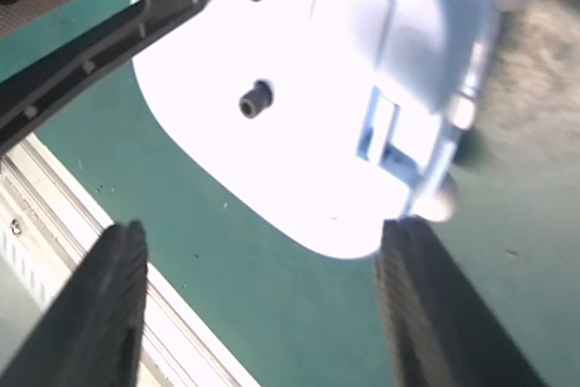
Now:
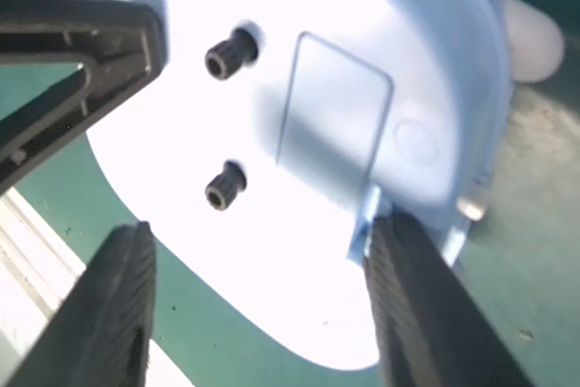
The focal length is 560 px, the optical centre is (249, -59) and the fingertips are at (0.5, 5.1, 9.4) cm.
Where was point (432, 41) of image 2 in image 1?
out of view
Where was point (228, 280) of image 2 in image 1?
[251, 183]
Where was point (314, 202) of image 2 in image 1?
[329, 106]
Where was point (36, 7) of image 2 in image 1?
out of view
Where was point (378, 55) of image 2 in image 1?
out of view
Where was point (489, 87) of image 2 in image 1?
[473, 13]
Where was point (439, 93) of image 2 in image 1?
[433, 12]
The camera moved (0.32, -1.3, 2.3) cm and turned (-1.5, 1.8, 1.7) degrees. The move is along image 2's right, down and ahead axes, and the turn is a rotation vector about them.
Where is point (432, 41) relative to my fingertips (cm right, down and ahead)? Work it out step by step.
Match in image 1: out of view, so can't triangulate
Depth ≈ 8.1 cm
Right of the camera = (x - centre x) * depth / focal length = (432 - 249) * 8.1 / 560 = 2.6 cm
Down from the camera = (y - centre y) * depth / focal length = (41 - (-59)) * 8.1 / 560 = 1.4 cm
Offset = (right, down, depth) - fingertips = (2.6, 1.4, 8.1) - (0.5, 5.1, 9.4) = (2.1, -3.7, -1.3) cm
Between the fingers? no
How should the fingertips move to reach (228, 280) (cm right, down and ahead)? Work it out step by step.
Match in image 1: (251, 183)
Lens distortion: small
Without the rotation = (251, 183) rotated by (1.5, -1.8, -1.7) degrees = (240, 166)
Disparity in y = 166 - 280 = -114 px
Pixels from centre = 166 - (-59) = 225 px
Depth = (focal length * move down - pixels from centre * move ahead) / disparity = (560 * (-1.3) - 225 * 2.3) / (-114) = (-728 - 517.5) / (-114) = -1245.5 / (-114) = 10.9 cm
Right of the camera ≈ -0.4 cm
Down from the camera ≈ 6.1 cm
Offset = (right, down, depth) - fingertips = (-0.4, 6.1, 10.9) - (0.5, 5.1, 9.4) = (-0.9, 1.0, 1.5) cm
Between the fingers? maybe
